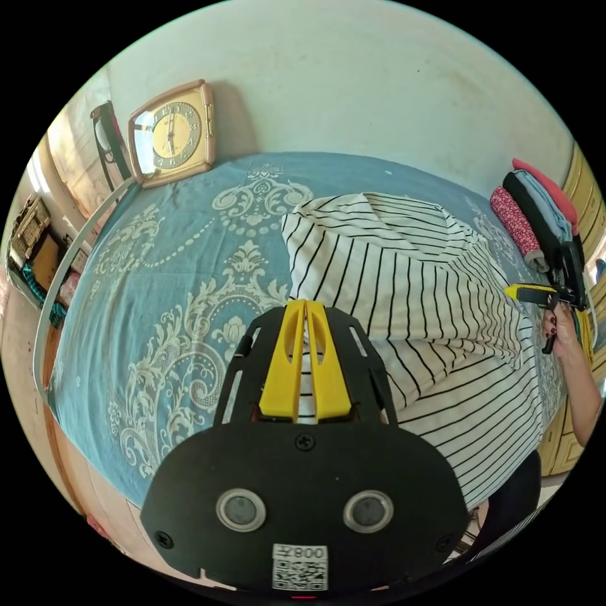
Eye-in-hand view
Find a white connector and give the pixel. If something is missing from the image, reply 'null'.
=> null
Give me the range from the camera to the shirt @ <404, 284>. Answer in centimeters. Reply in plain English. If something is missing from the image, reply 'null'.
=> Roughly 28.7 cm.
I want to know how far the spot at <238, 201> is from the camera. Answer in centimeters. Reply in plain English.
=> Around 41.0 cm.
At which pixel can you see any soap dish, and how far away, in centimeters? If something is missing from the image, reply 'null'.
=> null
